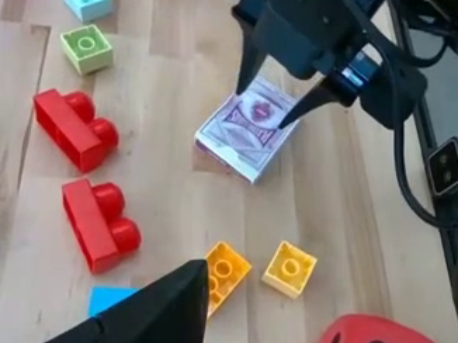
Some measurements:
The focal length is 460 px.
Does the width of the red block seen at [107, 232] exceed 80 millimetres?
A. Yes
B. No

B. No

How much does the red block seen at [107, 232] measure along its longest side?
A. 23 millimetres
B. 66 millimetres
C. 39 millimetres

B. 66 millimetres

Where along the depth axis is the red block seen at [107, 232], counting from the camera?
A. 593 millimetres
B. 1097 millimetres
C. 321 millimetres
D. 2027 millimetres

C. 321 millimetres

